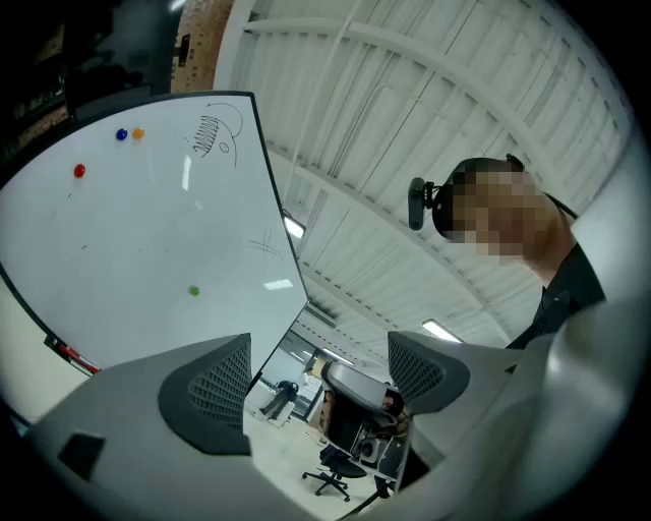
What's the extra depth of the spot at (275, 186) beyond the scribbled drawing @ (211, 133) (cm)? A rough figure will do.
=> 30
Estimate the real-world distance between the spot at (304, 362) and the green magnet @ (193, 291). [cm] A rough figure will do.
=> 589
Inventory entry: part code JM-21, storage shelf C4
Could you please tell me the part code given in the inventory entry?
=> JM-21
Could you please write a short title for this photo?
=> Wrist-camera view of a workshop whiteboard
The spot at (305, 271) vs the spot at (298, 169): is the first one farther from the camera? Yes or no?
=> Yes.
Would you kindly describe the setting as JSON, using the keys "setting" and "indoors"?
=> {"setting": "workshop or office space", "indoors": true}
Which is the more faraway one, the green magnet @ (193, 291) or the spot at (372, 341)?
=> spot at (372, 341)
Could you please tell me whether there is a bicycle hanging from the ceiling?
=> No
